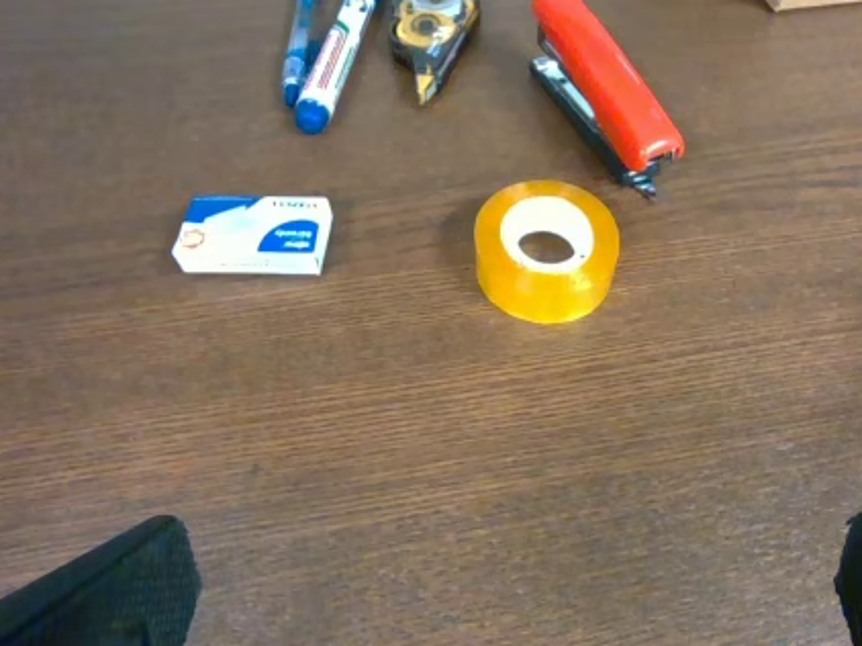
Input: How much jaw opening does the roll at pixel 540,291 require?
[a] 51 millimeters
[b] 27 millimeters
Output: a
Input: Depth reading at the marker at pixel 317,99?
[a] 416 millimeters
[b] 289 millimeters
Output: b
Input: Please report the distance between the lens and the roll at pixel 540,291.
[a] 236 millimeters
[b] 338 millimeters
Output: a
